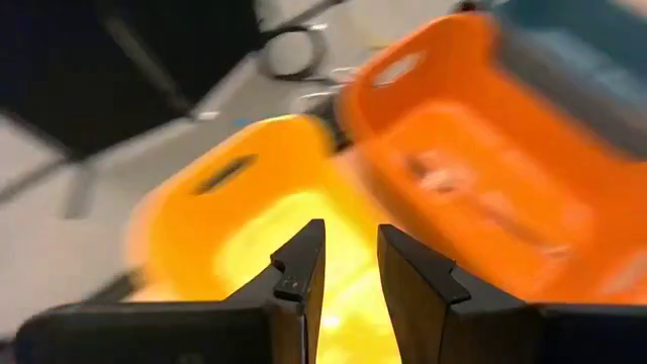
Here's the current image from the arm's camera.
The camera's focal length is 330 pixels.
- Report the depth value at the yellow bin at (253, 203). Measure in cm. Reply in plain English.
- The yellow bin at (253, 203) appears at a camera distance of 35.9 cm.
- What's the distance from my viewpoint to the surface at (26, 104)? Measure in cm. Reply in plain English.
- The surface at (26, 104) appears at a camera distance of 114.2 cm.
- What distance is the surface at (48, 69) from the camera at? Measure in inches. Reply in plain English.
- The distance from the camera to the surface at (48, 69) is 42.5 in.
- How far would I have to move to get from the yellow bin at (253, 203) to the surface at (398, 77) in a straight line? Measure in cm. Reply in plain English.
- In the real scene, the yellow bin at (253, 203) and the surface at (398, 77) are separated by 20.7 cm, point to point.
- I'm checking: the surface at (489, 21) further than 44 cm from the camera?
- nope
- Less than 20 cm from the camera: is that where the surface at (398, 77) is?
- nope
